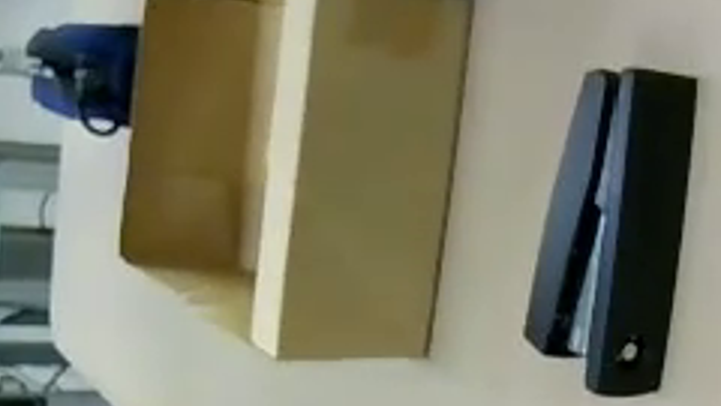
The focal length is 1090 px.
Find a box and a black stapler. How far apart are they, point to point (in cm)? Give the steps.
Box: at (295, 106), depth ≈ 49.3 cm
Black stapler: at (614, 218), depth ≈ 38.5 cm
Difference in the image plane ≈ 12.3 cm
Depth difference = 49.3 - 38.5 = 10.8 cm
Distance = √(difference in the image plane² + depth difference²) = √(12.3² + 10.8²) = 16.4 cm
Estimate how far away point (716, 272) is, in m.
0.38
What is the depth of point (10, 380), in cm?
248.7
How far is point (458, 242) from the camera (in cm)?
52.7
